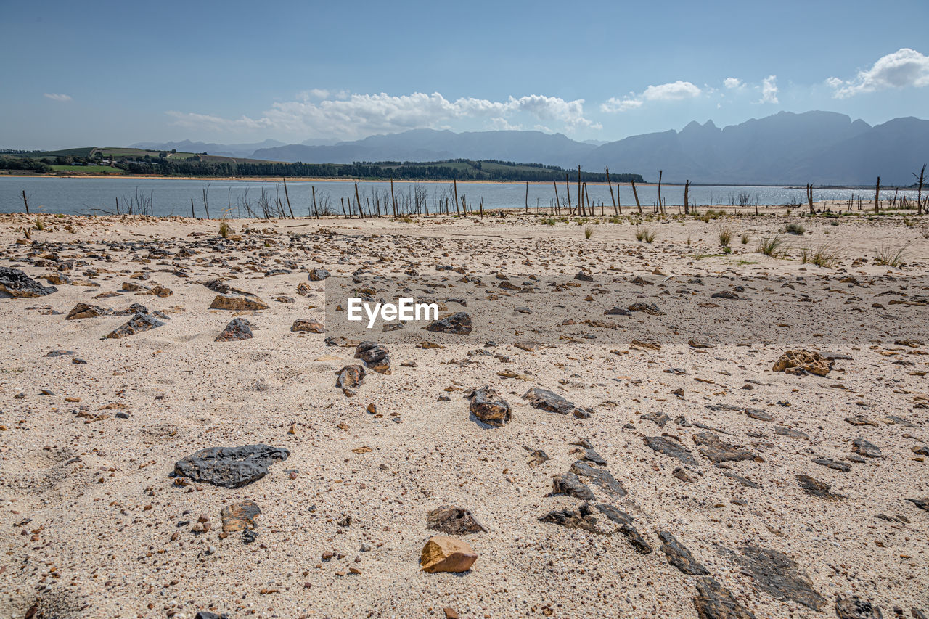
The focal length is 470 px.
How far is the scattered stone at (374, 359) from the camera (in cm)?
385.4
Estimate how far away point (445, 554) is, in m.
1.797
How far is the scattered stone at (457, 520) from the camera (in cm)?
202.7
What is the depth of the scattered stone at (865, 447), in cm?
273.6
